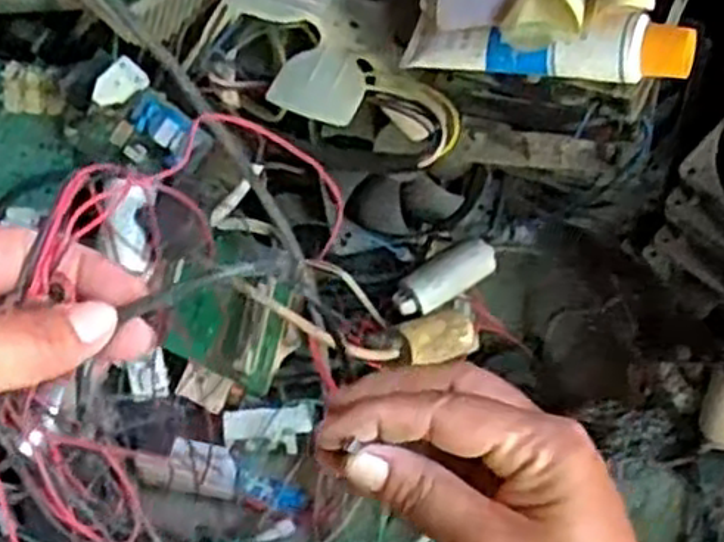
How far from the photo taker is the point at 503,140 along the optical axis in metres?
0.567

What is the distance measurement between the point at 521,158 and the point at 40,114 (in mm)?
301

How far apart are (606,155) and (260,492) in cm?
31.1

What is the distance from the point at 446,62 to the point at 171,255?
220mm

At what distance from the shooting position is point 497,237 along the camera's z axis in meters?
0.691

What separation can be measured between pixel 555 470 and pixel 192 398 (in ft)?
1.157

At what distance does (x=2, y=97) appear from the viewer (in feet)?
2.003

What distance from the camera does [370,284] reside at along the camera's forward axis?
637mm

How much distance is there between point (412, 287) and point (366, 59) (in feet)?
0.480

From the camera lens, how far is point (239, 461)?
0.632 meters

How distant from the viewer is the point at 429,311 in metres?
0.613

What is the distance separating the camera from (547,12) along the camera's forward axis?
1.529 ft

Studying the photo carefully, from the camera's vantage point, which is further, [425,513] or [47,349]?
[425,513]

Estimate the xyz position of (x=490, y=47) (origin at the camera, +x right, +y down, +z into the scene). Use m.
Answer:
(0.067, -0.116, 0.492)

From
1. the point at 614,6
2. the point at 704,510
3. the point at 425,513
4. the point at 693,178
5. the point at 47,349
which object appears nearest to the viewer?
the point at 47,349

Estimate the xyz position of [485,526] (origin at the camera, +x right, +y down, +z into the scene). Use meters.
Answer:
(0.041, 0.084, 0.312)

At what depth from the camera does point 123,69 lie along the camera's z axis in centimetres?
57.3

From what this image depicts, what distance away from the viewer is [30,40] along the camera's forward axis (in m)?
0.631

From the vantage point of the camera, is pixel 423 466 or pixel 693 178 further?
pixel 693 178

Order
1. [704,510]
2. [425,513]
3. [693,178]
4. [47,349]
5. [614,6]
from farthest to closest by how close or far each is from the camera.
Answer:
[704,510] → [693,178] → [614,6] → [425,513] → [47,349]

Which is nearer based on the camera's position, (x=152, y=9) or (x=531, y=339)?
(x=152, y=9)

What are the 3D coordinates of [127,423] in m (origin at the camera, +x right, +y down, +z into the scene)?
(-0.147, 0.096, 0.612)

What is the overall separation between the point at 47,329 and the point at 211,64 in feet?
1.089
